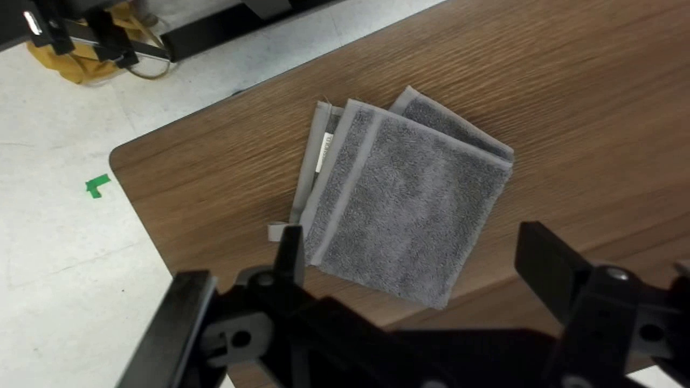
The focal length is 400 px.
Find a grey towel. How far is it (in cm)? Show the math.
Pixel: (409, 199)
Endpoints: (355, 283), (444, 106)
Span in the image = sqrt((444 - 355)^2 + (283 - 106)^2) = 198 px
True span ≈ 18.5 cm
Depth = focal length * true span / span in the image = 400 * 18.5 / 198 = 37.4 cm
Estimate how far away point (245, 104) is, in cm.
37.6
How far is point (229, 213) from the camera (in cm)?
40.0
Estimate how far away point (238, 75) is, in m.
1.051
